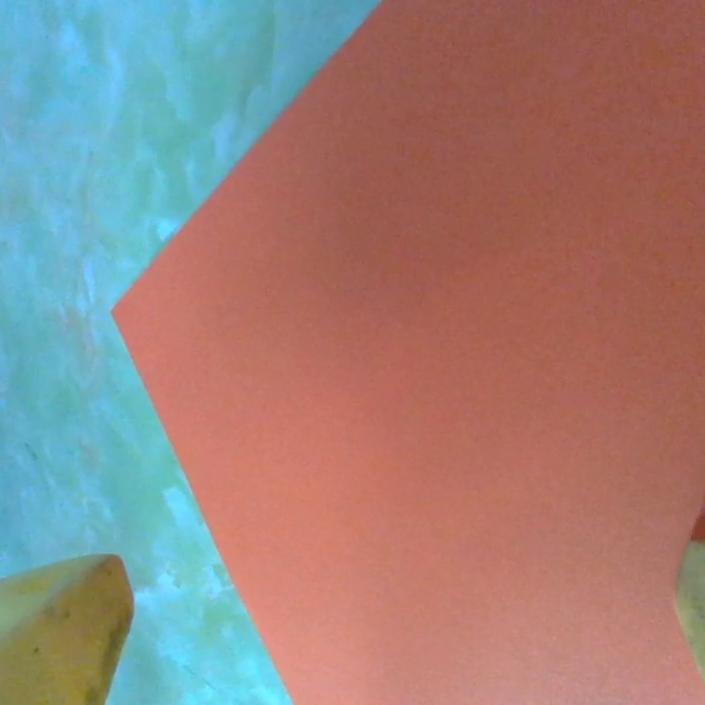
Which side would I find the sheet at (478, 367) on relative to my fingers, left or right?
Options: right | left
right
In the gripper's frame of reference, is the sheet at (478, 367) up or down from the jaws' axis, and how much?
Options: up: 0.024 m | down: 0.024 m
up: 0.024 m
